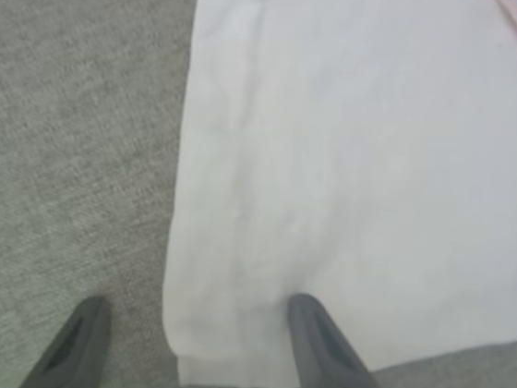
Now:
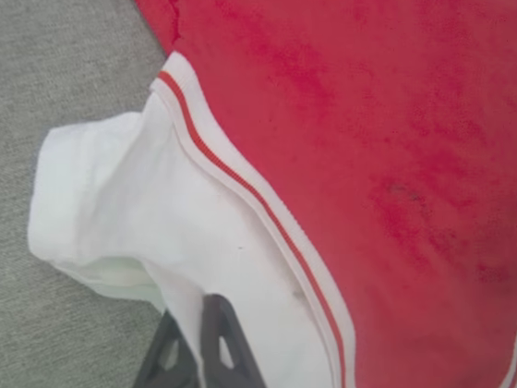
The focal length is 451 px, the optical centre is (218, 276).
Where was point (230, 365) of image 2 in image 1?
moved
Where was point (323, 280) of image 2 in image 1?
moved
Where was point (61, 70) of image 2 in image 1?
[43, 81]
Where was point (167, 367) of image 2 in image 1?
moved
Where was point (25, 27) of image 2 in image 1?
out of view
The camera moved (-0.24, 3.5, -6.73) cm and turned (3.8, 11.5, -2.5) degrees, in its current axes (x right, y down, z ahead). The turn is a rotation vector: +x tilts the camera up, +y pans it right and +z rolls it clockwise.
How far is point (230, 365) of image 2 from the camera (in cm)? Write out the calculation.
Match in image 1: it moved, so can't triangulate
Depth by eye ≈ 8.7 cm
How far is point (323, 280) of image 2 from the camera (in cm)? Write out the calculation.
Match in image 1: it moved, so can't triangulate
Depth by eye ≈ 16.9 cm
